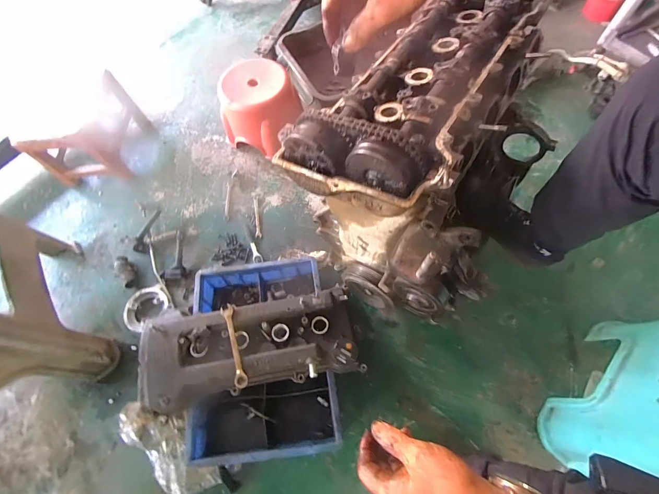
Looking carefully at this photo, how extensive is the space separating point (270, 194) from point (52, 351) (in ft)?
2.189

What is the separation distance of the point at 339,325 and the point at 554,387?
54.0 cm

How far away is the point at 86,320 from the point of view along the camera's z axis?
2.727 feet

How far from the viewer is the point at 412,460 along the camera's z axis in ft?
0.904

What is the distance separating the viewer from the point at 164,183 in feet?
3.433

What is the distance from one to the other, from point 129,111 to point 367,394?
48.45 inches

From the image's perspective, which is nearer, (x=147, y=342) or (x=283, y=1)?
(x=147, y=342)

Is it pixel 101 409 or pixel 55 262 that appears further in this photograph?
pixel 55 262

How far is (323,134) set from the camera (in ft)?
1.253

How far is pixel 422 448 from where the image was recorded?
0.277 metres

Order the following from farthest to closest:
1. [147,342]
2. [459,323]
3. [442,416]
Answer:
[459,323], [442,416], [147,342]

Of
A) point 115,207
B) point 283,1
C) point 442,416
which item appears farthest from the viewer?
point 283,1

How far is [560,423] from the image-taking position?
0.642 m

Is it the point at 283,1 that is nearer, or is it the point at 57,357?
the point at 57,357

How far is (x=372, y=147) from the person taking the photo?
34.0 centimetres

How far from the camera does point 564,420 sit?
63.6 cm

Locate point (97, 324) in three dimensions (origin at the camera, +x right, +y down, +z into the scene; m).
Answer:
(-0.623, 0.208, 0.836)

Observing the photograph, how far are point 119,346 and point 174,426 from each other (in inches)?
10.54

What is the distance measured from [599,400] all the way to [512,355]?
190 millimetres

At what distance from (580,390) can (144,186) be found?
1355 mm

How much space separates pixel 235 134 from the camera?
1060 millimetres

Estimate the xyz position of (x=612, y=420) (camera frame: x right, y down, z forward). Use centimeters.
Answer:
(49.2, 30.2, 54.3)

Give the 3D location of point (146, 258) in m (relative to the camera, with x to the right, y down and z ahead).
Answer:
(-0.554, 0.034, 0.946)
